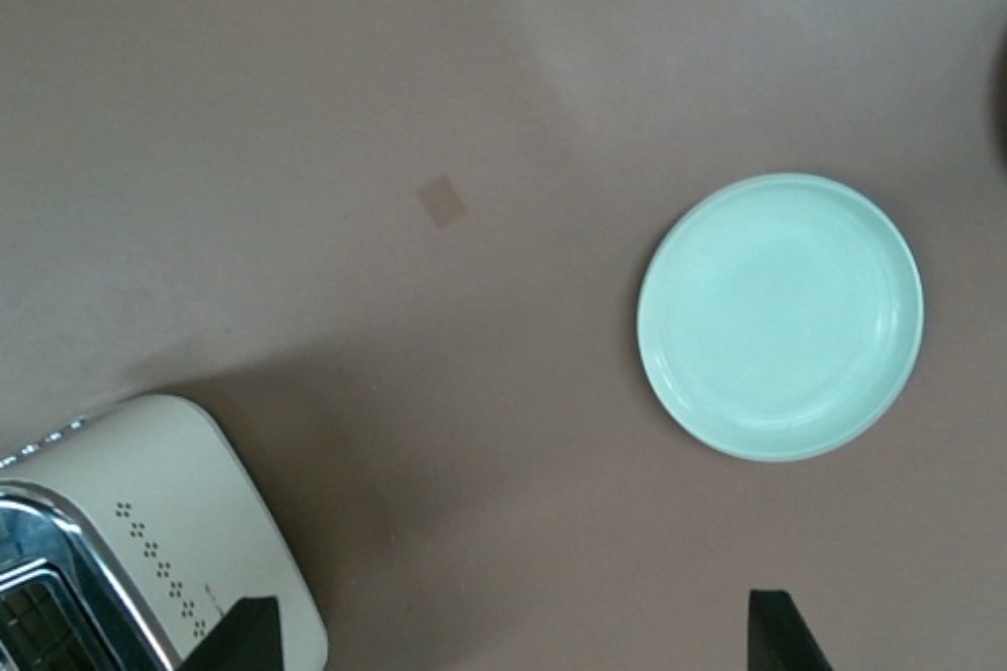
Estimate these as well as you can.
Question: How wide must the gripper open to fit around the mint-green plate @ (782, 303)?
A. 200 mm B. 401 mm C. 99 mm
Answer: A. 200 mm

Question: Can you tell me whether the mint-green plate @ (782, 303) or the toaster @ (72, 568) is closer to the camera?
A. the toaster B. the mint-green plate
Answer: A. the toaster

